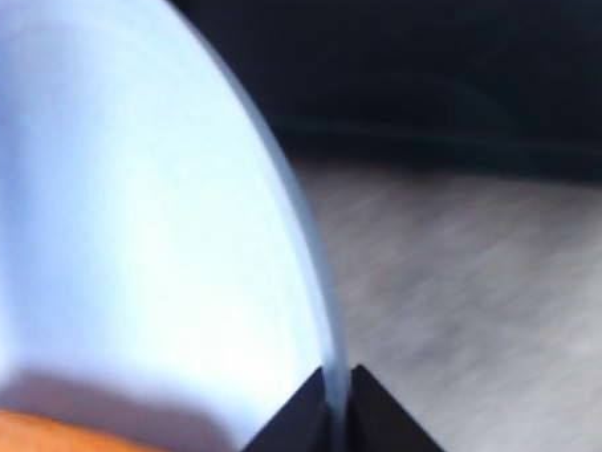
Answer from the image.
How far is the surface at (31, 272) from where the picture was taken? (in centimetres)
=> 19.2 cm
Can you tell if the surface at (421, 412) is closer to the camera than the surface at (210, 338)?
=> no
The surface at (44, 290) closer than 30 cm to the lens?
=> yes
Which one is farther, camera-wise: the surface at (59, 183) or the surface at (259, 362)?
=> the surface at (59, 183)
